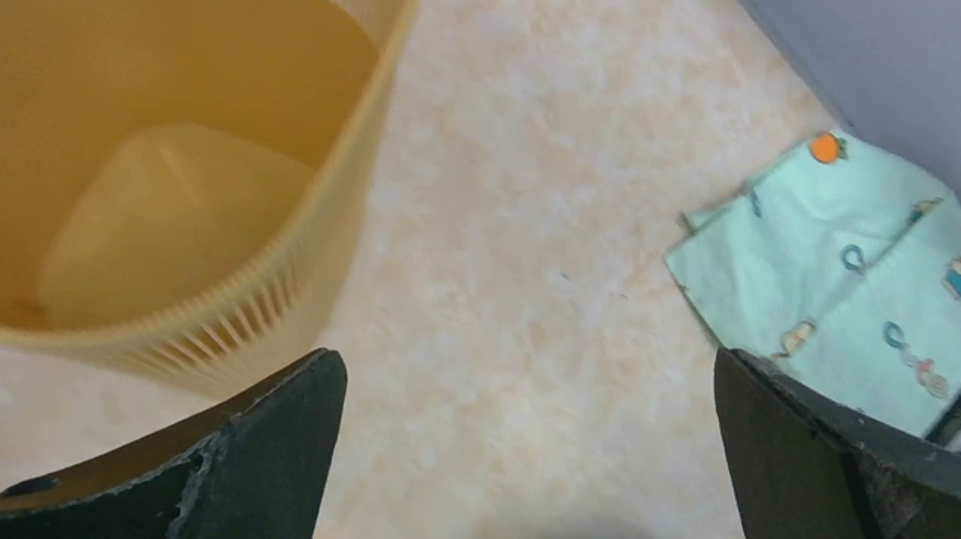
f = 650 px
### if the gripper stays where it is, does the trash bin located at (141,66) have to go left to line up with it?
No

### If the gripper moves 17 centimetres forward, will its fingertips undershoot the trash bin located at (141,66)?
Yes

